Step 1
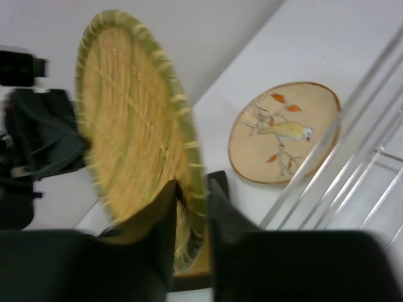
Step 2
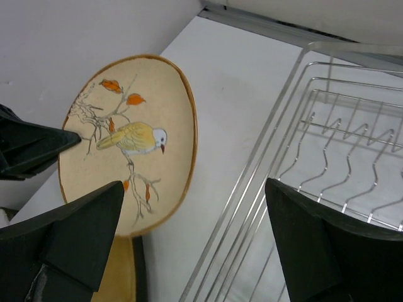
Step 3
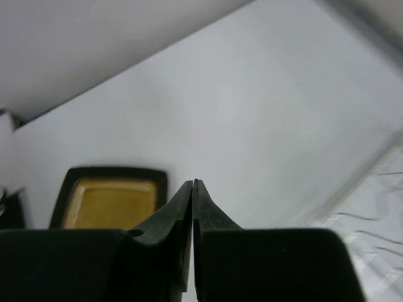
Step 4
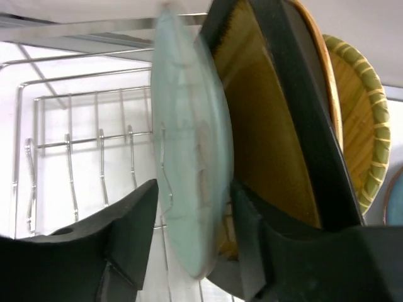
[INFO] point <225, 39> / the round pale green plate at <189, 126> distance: 6.7 cm
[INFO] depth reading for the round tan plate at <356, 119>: 16.8 cm
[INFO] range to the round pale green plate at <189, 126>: 15.6 cm
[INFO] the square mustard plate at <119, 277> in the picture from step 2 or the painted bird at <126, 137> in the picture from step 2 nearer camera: the painted bird
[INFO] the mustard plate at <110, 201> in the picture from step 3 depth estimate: 42.0 cm
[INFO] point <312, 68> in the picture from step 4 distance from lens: 10.9 cm
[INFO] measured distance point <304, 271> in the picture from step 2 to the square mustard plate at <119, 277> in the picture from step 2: 40.0 cm
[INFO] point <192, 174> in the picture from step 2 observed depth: 21.7 cm
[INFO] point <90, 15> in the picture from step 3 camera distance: 44.5 cm
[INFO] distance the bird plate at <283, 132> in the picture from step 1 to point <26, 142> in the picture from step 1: 36.8 cm
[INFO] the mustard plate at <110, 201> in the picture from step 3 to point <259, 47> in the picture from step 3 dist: 39.8 cm
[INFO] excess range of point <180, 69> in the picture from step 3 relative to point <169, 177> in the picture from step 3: 7.7 cm
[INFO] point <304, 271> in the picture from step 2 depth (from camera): 9.3 cm
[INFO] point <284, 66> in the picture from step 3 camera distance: 46.1 cm
